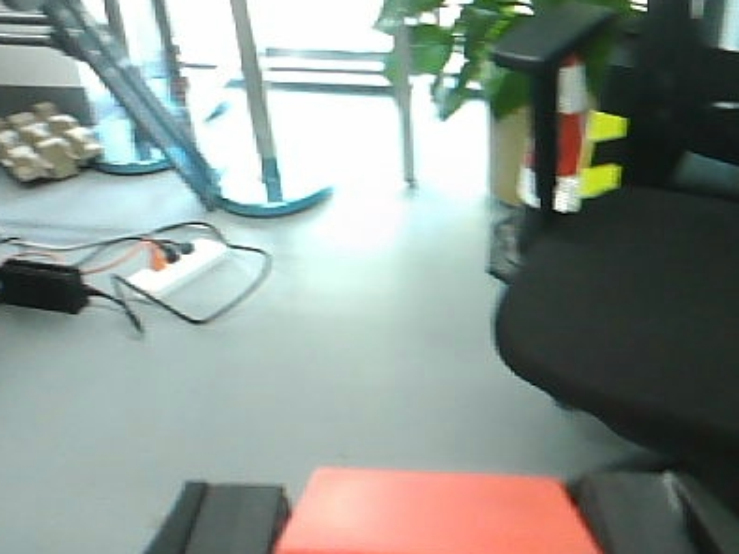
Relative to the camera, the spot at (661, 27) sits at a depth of 128 centimetres.
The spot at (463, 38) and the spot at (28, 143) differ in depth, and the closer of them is the spot at (463, 38).
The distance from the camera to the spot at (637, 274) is 105 centimetres.
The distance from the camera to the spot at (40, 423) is 160 centimetres.
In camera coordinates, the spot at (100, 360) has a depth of 174 centimetres.
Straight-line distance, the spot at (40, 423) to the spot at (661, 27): 117 centimetres.
